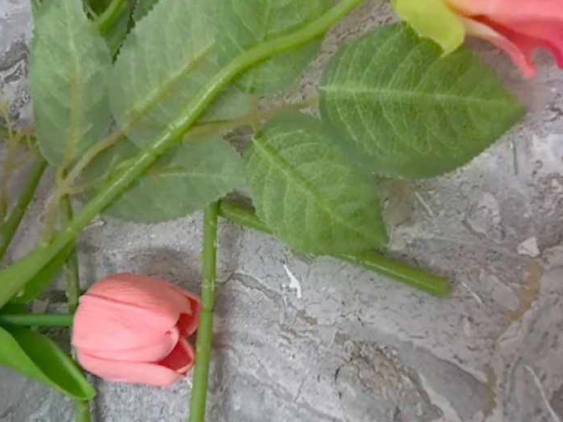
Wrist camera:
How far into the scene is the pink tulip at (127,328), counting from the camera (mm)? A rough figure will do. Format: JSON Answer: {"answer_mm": 188}
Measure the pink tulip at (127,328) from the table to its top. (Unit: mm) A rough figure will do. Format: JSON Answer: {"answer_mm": 34}
